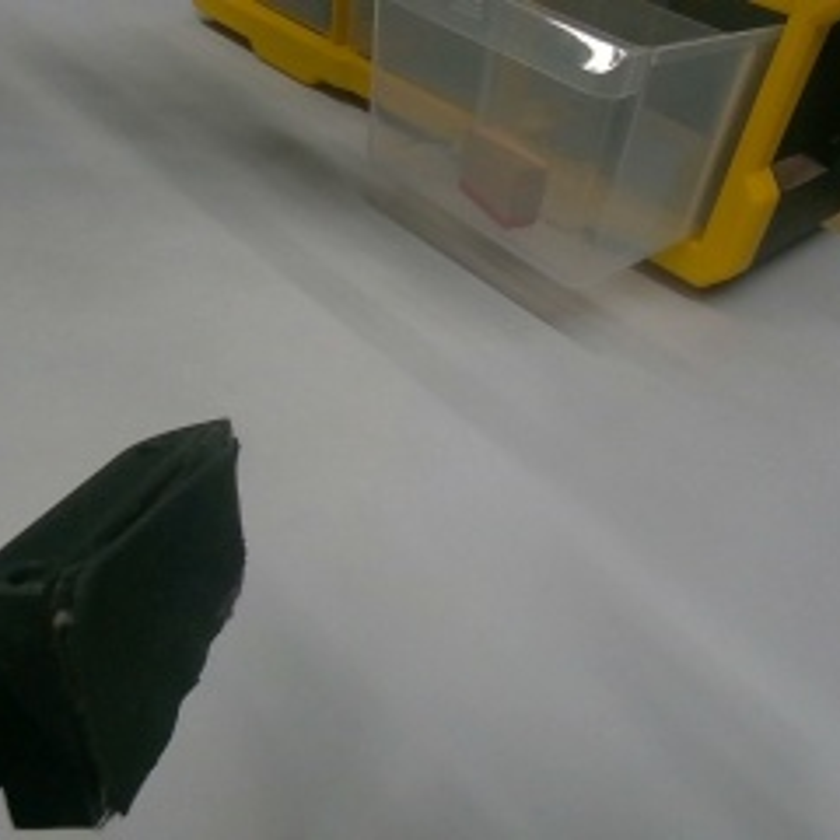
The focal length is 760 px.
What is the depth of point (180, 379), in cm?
22.5
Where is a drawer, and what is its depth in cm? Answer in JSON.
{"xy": [586, 120], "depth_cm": 22.5}
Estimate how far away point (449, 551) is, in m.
0.19
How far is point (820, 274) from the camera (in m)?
0.36
